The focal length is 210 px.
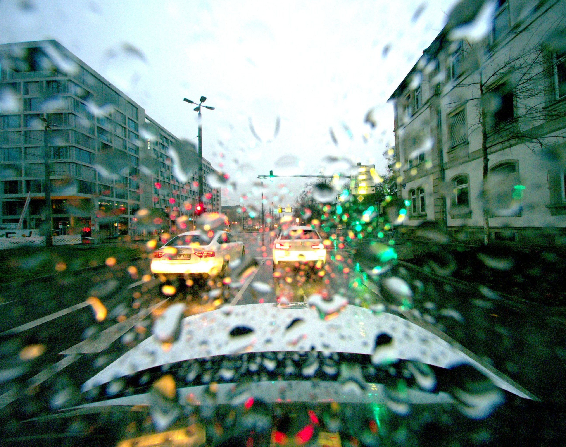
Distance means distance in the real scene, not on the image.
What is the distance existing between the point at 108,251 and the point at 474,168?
2197cm

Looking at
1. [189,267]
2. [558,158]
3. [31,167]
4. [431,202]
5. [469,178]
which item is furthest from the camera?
[31,167]

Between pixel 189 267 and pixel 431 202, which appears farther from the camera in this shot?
pixel 431 202

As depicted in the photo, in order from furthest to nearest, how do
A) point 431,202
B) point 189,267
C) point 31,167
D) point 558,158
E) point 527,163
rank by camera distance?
1. point 31,167
2. point 431,202
3. point 527,163
4. point 558,158
5. point 189,267

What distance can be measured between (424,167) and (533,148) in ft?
21.4

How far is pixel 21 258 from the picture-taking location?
1234cm

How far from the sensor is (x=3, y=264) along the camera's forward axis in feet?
33.1

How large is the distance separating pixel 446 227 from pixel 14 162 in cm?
6822

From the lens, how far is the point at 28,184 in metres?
40.5

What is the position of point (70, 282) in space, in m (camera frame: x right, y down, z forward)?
(-5.95, 1.64, 5.82)

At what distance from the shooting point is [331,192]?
16.9 m

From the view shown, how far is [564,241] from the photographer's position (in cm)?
754

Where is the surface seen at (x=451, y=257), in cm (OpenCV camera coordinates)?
(482, 101, 621)

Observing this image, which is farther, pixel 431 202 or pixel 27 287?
pixel 431 202

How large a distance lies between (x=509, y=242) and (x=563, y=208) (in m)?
2.28

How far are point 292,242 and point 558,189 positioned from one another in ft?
32.5

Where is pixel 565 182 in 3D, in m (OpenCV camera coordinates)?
(9.98, -1.42, 7.58)

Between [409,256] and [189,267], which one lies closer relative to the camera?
[189,267]

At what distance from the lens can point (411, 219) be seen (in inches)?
657

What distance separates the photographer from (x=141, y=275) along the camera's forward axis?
5012 millimetres

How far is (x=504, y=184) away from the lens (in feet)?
32.4

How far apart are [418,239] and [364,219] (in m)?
65.7

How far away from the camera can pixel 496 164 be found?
9.79 m
